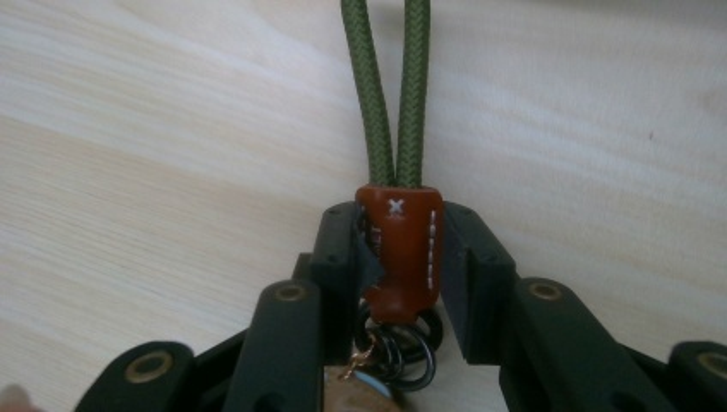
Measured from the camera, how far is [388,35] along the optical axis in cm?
12.1

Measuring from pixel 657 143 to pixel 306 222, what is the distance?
11.0 cm

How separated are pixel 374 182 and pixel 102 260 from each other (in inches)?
4.67

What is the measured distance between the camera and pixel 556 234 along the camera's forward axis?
0.114 m

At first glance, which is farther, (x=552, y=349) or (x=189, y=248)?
(x=189, y=248)

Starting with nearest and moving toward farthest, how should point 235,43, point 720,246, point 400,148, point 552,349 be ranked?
point 552,349 < point 400,148 < point 720,246 < point 235,43

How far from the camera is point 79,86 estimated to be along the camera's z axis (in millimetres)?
141

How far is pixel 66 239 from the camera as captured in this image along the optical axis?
5.68 inches

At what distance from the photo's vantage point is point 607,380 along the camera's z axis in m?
0.048

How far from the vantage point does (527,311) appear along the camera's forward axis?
6.2 cm

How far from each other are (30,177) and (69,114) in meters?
0.031

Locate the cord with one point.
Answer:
(378,103)

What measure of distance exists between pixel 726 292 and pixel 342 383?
0.112m

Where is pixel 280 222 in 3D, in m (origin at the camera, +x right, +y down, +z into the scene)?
(-0.028, 0.006, 0.129)

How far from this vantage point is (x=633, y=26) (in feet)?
0.356

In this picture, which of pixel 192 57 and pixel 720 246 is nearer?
pixel 720 246

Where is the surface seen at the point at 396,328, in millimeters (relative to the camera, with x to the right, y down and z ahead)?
(9, 31, 94)

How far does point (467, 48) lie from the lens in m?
0.117
